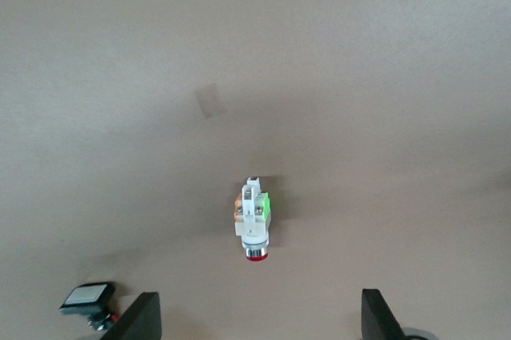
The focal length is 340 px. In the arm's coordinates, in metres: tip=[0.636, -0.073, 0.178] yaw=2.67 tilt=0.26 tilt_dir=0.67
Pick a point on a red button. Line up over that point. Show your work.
Red button: pixel (254, 223)
Going straight down, the gripper lands at: (294, 170)
Error right in the picture: about -0.038 m
Error up in the picture: about -0.043 m
Picture right, in the arm's axes = (cos(yaw), sin(yaw)) = (cos(2.67), sin(2.67)) = (-0.891, 0.454)
Picture up, in the arm's axes = (-sin(yaw), cos(yaw)) = (-0.454, -0.891)
Move = error right * picture right + error up * picture up = -0.038 * (-0.891, 0.454) + (-0.043) * (-0.454, -0.891) = (0.053, 0.021) m
New position = tip + move = (0.636, -0.073) + (0.053, 0.021) = (0.689, -0.052) m
Length of the move = sqrt(0.053^2 + 0.021^2) = 0.057 m
Lined up before moving (within 0.02 m)? 0.057 >= 0.02, so no
